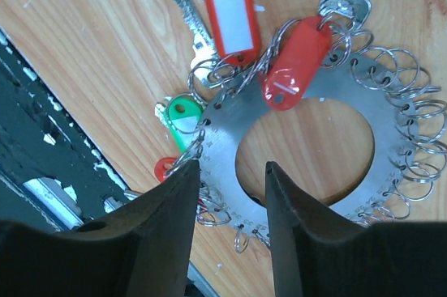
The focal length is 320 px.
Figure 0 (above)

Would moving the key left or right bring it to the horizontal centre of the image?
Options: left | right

left

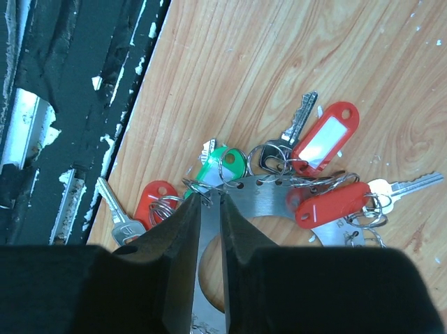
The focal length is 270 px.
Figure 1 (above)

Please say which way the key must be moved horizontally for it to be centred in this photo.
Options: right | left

right

